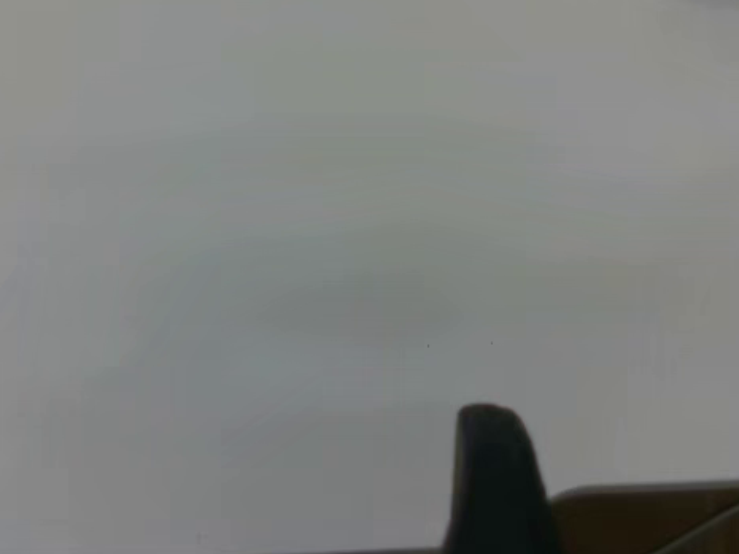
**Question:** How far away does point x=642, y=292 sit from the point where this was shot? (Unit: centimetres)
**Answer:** 51.1 centimetres

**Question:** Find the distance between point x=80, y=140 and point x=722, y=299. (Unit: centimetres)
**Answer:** 36.0 centimetres

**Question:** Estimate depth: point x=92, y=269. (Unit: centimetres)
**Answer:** 52.2 centimetres

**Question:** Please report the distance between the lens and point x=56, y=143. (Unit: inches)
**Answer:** 21.8 inches

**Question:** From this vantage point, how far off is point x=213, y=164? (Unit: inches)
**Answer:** 21.5 inches

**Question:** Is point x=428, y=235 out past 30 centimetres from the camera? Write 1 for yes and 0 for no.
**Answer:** 1

